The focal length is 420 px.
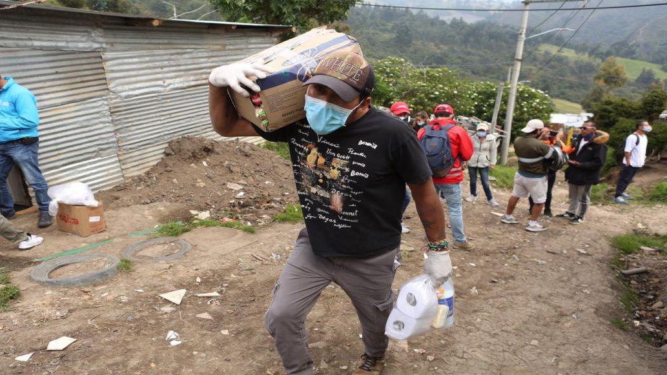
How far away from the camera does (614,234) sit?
22.8 ft

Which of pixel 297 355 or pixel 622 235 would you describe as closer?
pixel 297 355

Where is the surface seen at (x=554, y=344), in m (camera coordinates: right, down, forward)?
(1.77, 1.26, 3.40)

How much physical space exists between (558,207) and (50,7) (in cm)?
991

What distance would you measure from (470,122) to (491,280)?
11.3 m

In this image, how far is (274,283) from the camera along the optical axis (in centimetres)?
411

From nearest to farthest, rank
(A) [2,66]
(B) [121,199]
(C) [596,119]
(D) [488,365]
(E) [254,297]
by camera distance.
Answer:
(D) [488,365]
(E) [254,297]
(A) [2,66]
(B) [121,199]
(C) [596,119]

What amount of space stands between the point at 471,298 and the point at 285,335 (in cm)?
259

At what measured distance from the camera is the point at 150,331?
3.16m

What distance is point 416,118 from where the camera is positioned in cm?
766

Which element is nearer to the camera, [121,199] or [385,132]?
[385,132]

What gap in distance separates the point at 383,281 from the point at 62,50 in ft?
19.4

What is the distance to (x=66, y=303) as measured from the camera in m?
3.47

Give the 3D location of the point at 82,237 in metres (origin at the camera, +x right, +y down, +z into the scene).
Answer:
(-2.98, 0.59, 5.04)

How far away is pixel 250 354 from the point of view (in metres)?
2.98

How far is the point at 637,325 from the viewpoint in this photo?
398 centimetres

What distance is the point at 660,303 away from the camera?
174 inches

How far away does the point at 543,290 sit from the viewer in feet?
15.0

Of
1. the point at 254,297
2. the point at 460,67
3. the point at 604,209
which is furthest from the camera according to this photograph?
the point at 460,67

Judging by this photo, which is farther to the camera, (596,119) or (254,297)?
(596,119)

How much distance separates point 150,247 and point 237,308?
1748 millimetres

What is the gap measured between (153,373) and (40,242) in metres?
3.07

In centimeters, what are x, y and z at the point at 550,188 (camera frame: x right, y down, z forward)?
(388, 2, 758)
